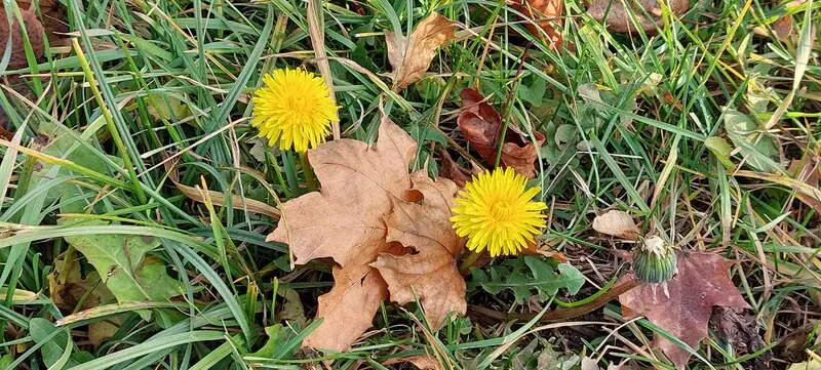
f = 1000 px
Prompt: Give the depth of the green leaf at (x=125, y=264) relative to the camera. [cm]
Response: 44.4 cm.

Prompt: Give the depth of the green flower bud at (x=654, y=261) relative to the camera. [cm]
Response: 42.2 cm.

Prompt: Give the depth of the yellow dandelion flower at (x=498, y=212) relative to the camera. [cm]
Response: 42.1 cm.

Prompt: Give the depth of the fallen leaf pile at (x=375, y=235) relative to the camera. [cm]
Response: 45.7 cm.

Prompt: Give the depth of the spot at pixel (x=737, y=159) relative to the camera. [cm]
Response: 52.4 cm.

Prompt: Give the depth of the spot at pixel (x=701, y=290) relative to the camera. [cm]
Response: 47.8 cm.

